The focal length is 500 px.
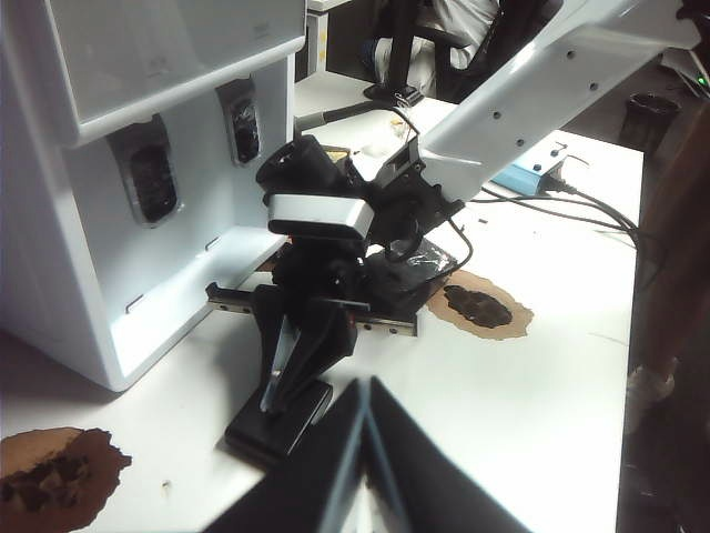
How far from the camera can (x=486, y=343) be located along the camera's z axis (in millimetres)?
467

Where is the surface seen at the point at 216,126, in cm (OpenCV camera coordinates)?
(-12.7, -12.2, 43.3)

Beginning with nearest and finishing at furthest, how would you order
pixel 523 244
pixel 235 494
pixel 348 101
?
pixel 235 494, pixel 523 244, pixel 348 101

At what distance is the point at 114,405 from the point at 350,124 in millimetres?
559

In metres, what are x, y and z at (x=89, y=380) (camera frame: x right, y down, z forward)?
(-0.218, 0.089, 0.400)

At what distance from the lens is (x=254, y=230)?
0.53 m

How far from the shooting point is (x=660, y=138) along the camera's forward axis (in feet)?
7.30

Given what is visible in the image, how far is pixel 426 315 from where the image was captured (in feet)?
1.60

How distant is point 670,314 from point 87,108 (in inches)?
46.47

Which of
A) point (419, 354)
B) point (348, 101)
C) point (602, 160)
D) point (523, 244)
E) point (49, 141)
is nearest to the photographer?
point (49, 141)

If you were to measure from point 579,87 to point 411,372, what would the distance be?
0.25 m

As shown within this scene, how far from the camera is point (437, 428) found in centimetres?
39.3

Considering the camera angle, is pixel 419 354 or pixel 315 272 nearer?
pixel 315 272

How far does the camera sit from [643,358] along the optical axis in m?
1.21

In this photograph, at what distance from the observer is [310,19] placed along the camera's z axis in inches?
58.48

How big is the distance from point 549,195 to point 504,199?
6.7 centimetres

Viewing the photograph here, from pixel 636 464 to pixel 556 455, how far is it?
0.92 metres

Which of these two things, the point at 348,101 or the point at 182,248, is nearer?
the point at 182,248

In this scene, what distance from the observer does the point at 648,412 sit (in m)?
1.23

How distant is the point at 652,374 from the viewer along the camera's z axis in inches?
48.07

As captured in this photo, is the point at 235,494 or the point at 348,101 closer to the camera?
the point at 235,494

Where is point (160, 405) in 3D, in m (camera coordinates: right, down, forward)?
(-0.157, 0.106, 0.388)

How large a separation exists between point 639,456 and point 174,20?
125.2cm
